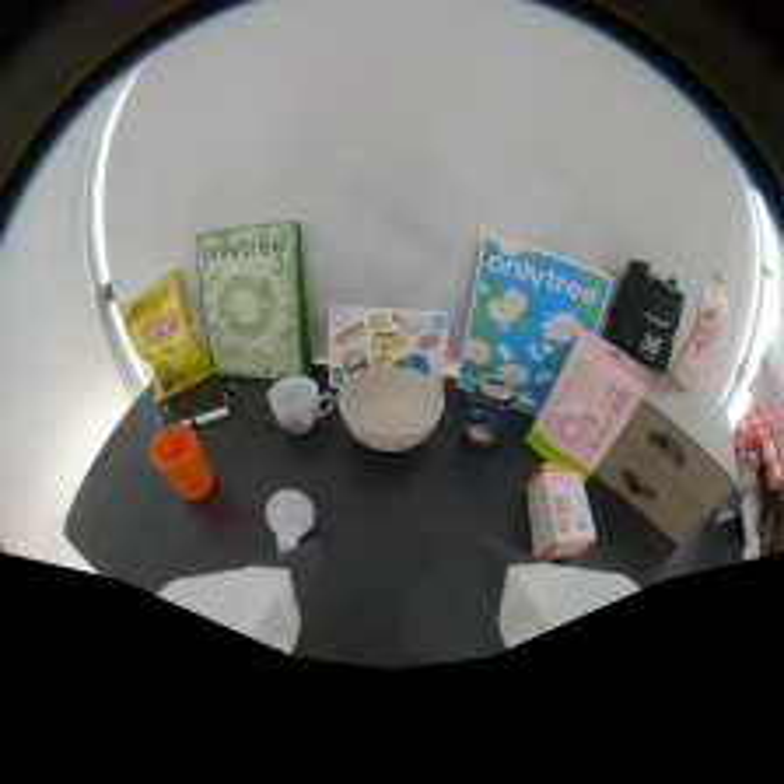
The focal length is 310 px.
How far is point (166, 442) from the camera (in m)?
0.330
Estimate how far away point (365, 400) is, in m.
0.484
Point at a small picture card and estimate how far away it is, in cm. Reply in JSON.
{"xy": [362, 337], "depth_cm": 51.9}
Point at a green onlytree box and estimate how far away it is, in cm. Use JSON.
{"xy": [250, 278], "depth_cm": 44.3}
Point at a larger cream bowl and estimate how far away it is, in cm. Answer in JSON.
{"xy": [386, 411], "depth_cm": 49.6}
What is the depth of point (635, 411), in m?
0.338
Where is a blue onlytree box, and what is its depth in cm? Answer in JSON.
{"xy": [530, 306], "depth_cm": 41.5}
